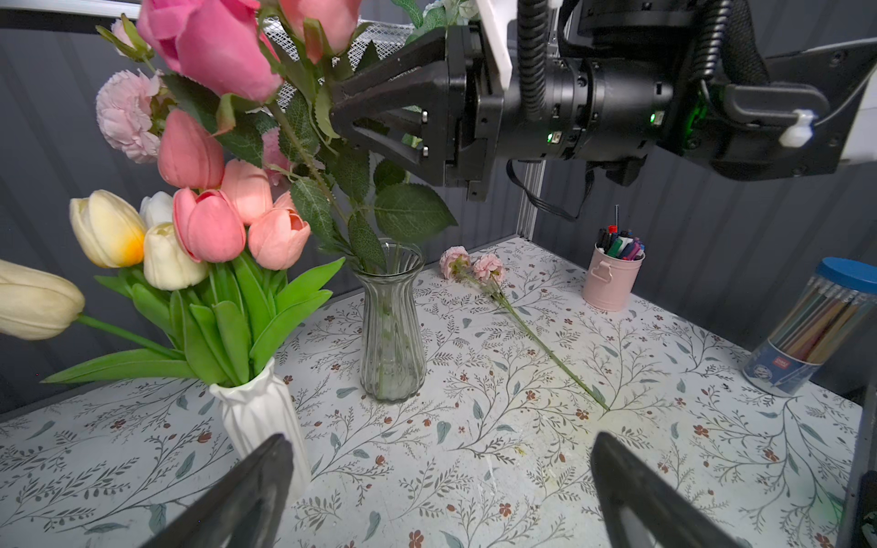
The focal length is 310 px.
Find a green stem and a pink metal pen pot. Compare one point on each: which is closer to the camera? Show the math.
Green stem: pixel (83, 318), depth ≈ 18.8 cm
Pink metal pen pot: pixel (610, 278), depth ≈ 62.2 cm
Depths: 18.8 < 62.2
Answer: green stem
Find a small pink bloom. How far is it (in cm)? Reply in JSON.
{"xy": [129, 90], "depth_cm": 25.6}
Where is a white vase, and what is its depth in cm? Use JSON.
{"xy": [257, 404], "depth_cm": 27.3}
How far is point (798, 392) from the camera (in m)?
0.495
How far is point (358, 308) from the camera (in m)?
0.640
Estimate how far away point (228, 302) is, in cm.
21.0
